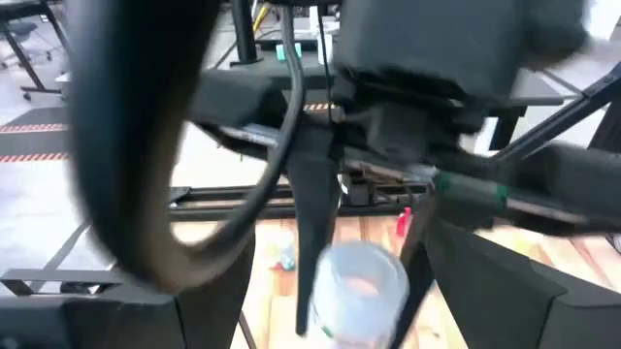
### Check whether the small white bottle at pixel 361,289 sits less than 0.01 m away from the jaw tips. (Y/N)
N

